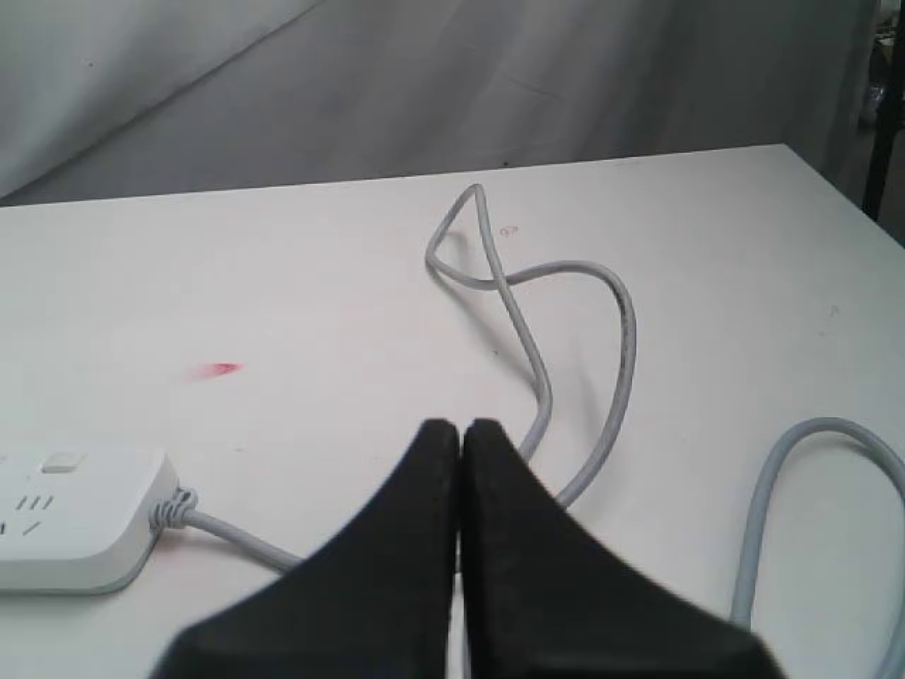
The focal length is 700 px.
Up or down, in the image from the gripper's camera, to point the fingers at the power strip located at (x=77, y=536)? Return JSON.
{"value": "down"}
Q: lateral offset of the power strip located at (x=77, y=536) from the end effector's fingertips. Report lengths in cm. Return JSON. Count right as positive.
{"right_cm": -16.2}
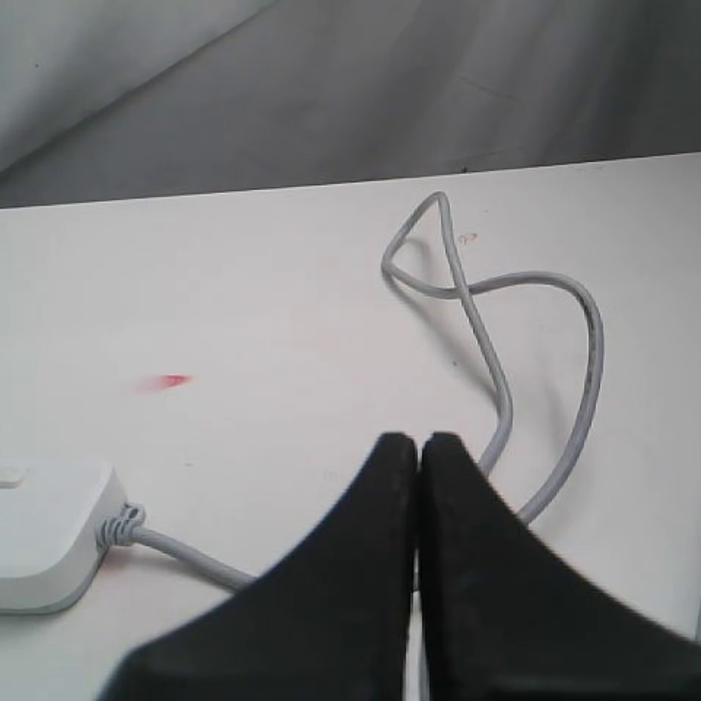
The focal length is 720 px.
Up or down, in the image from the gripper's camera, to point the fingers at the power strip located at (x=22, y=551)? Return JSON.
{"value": "down"}
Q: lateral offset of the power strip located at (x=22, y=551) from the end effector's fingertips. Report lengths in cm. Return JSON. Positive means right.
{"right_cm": -16.3}
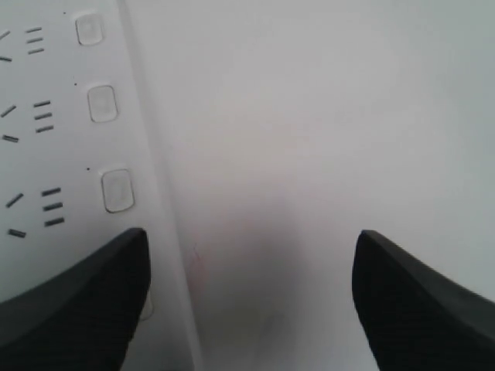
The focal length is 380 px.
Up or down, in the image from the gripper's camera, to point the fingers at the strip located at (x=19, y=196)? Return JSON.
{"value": "up"}
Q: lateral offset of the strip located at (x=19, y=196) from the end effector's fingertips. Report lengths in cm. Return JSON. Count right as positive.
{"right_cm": -9.0}
